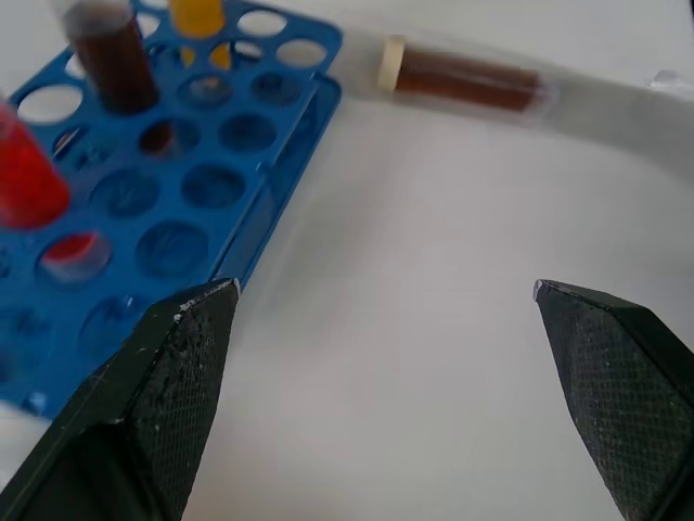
Q: Compute the norm of the vector from the surface at (589, 78) to the surface at (591, 406). [cm] Format: JSON
A: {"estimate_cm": 32.2}
Q: Which is nearer to us in this shot, the surface at (43, 360) or the surface at (591, 406)? Format: JSON
A: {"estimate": "surface at (591, 406)"}
Q: Depth to the surface at (589, 78), please. [cm] Format: JSON
A: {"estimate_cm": 31.9}
Q: Please tell me the depth of the surface at (209, 141) as seen from the camera. [cm] Format: JSON
A: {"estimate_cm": 19.8}
Q: Depth estimate for the surface at (591, 397), please. [cm] Format: JSON
A: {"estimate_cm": 7.9}
